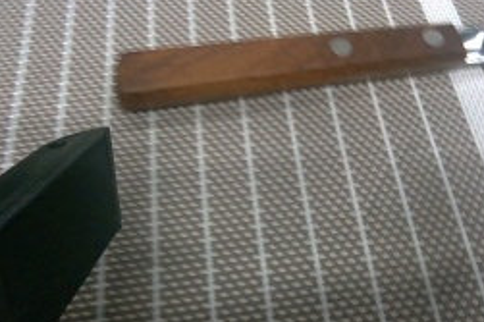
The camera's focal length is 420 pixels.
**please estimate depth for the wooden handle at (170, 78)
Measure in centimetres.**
Close to 11.2 cm.

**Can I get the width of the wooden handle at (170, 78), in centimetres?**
Around 1.4 cm across.

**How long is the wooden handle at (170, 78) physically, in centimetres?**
close to 10.0 cm

